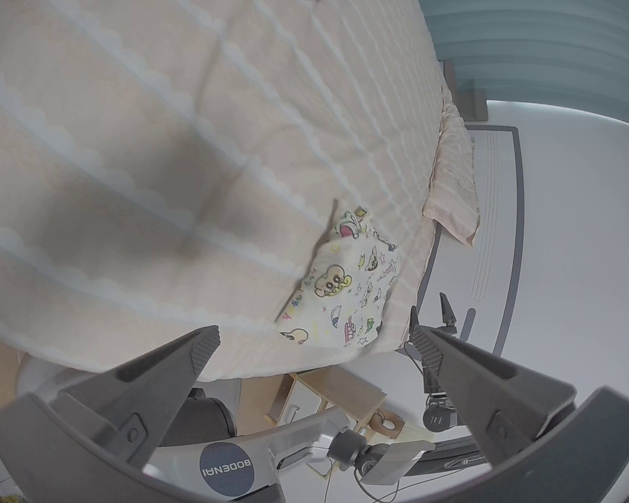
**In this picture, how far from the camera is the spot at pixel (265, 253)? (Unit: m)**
Approx. 0.225 m.

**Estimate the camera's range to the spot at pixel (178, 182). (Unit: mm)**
Approx. 141 mm.

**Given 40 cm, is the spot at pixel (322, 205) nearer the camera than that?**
Yes.

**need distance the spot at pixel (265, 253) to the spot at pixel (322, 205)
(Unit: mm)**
Approx. 108 mm.

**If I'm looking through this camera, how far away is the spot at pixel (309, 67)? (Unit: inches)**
Approx. 7.8 in.

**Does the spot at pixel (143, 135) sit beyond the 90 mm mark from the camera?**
Yes.

